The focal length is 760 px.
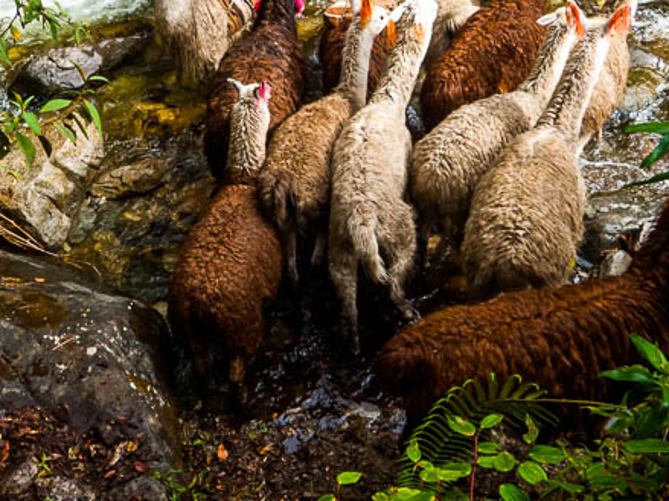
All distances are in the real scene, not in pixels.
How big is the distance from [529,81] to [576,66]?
51 centimetres

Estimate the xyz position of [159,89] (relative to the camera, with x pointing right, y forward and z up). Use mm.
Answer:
(-1714, 7095, 1591)

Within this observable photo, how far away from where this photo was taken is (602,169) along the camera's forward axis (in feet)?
19.3

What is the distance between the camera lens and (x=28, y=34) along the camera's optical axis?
7.63 meters

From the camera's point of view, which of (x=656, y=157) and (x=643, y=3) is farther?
(x=643, y=3)

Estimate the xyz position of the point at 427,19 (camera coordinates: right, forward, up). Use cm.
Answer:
(68, 548, 174)

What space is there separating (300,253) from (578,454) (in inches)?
115

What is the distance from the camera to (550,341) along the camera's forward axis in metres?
3.62

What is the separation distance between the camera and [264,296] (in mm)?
4332

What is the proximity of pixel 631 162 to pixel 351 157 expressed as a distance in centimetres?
243

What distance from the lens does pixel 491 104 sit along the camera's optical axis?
530cm

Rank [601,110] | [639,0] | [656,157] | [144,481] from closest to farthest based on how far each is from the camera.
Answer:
1. [656,157]
2. [144,481]
3. [601,110]
4. [639,0]

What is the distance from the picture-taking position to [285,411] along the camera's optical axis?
444cm

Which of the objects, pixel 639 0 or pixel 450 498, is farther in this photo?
pixel 639 0

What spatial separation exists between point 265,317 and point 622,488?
10.7ft

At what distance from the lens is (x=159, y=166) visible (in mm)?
6238

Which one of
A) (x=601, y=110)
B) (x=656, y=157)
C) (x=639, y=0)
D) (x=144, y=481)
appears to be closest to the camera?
(x=656, y=157)

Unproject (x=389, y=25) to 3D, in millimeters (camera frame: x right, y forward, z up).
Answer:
(407, 5588, 1735)

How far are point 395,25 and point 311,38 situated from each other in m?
2.39

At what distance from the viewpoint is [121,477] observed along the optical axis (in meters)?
3.66

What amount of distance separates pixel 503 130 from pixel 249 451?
2.67 metres

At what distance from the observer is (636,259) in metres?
3.86
